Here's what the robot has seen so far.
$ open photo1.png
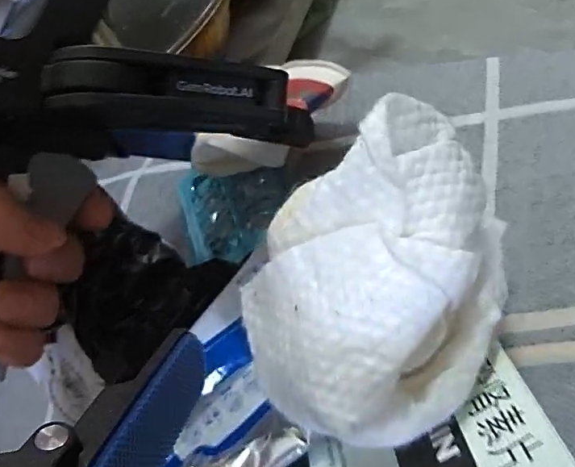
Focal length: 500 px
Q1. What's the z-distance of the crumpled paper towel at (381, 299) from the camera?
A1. Its depth is about 115 mm.

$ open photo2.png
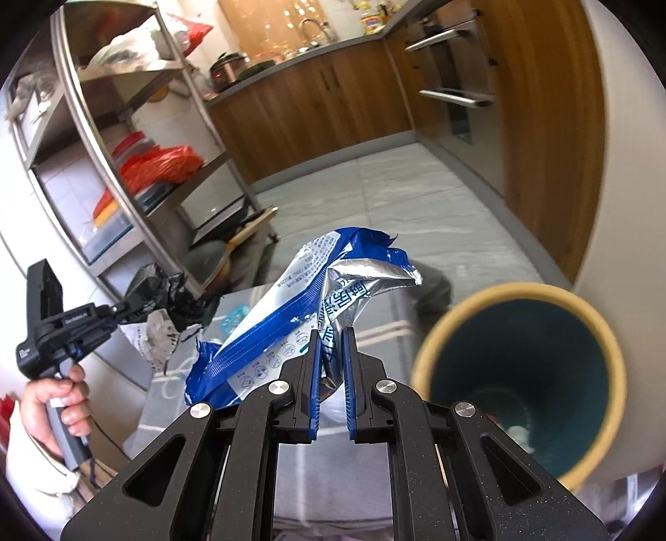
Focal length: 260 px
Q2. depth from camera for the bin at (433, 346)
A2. Approximately 255 mm.

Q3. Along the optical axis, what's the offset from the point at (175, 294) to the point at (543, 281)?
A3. Looks like 269 mm.

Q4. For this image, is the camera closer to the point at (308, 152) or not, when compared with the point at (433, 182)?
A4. No.

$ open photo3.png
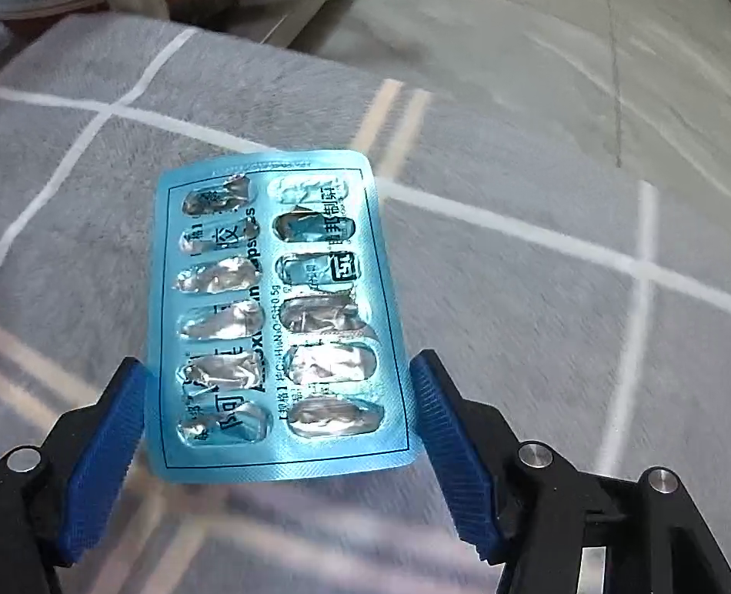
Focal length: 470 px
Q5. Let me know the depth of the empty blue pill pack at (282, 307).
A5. It's roughly 119 mm from the lens.

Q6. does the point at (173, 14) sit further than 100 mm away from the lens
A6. Yes.

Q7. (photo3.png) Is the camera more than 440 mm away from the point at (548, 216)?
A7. No.

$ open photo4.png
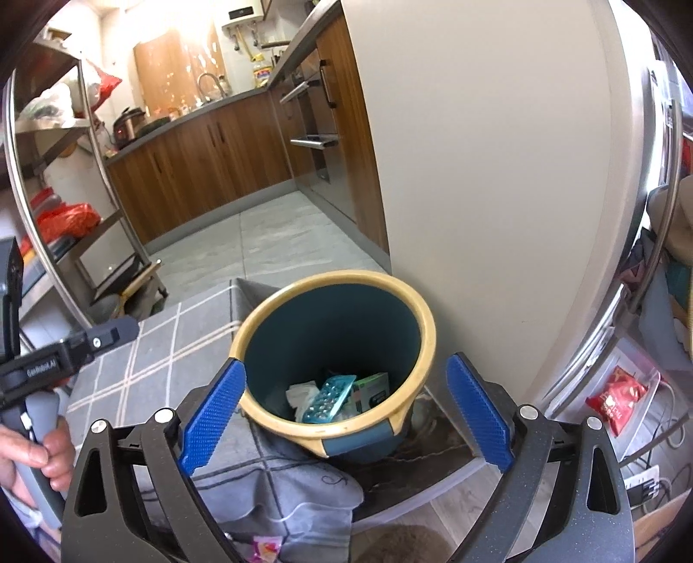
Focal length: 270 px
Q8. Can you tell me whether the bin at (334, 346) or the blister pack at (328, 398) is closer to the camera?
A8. The nearer one is the blister pack.

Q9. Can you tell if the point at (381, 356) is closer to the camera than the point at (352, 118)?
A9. Yes.

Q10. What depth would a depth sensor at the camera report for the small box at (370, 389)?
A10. Maybe 417 mm.

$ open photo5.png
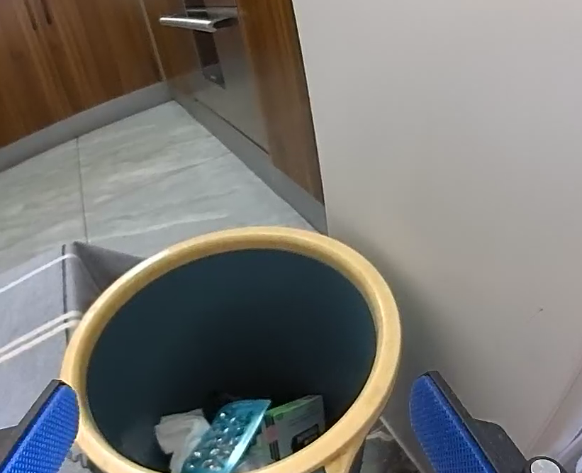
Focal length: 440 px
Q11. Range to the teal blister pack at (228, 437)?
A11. It's about 362 mm away.

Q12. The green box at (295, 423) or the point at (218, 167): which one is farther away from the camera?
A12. I'd go with the point at (218, 167).

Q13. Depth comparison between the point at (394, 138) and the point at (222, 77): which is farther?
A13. The point at (222, 77) is further away.

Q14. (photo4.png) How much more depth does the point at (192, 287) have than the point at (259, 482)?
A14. Just about 796 mm.

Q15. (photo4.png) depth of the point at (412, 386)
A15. About 235 mm from the camera.

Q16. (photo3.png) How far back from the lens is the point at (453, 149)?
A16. It's 190 mm away.

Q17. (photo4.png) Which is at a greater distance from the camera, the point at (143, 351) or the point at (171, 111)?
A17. I'd go with the point at (171, 111).

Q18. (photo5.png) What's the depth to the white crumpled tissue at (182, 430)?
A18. I'd estimate 393 mm.

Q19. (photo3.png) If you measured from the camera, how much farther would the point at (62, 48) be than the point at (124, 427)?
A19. Something like 118 mm.

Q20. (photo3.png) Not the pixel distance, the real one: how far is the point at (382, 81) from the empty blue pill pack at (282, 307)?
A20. Looks like 136 mm.

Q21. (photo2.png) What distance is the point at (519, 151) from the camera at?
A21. It's 428 mm away.

